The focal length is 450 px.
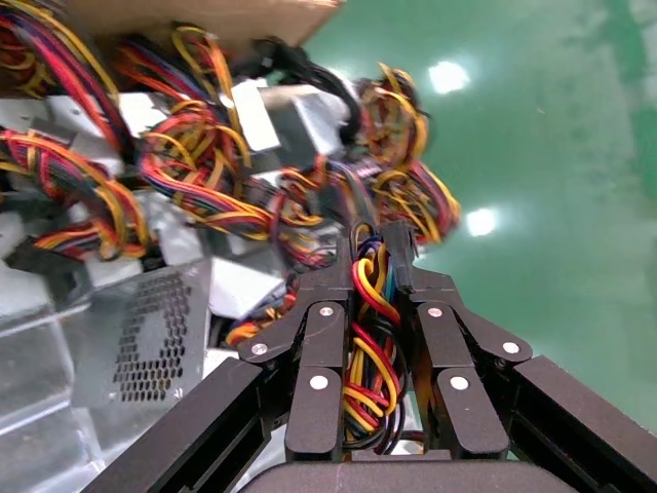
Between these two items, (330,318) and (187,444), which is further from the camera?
(330,318)

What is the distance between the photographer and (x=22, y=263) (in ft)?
0.935

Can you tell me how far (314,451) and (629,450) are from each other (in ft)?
0.170

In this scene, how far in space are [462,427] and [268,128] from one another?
1.249 ft

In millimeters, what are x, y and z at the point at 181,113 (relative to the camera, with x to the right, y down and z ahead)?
(-114, -103, 350)

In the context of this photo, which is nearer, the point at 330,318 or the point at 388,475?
the point at 388,475

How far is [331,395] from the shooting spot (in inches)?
3.35

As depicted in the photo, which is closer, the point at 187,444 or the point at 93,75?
the point at 187,444

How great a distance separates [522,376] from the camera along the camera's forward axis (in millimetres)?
91

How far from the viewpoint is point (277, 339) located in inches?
4.16

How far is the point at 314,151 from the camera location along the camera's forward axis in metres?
0.451

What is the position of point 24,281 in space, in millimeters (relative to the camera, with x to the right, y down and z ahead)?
(-197, 23, 293)

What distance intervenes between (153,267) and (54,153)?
11.3 centimetres

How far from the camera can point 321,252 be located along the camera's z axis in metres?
0.400

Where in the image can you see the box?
[145,338]

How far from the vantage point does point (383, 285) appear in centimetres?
13.2

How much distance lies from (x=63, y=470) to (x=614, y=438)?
47.1 cm

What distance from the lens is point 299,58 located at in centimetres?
44.8
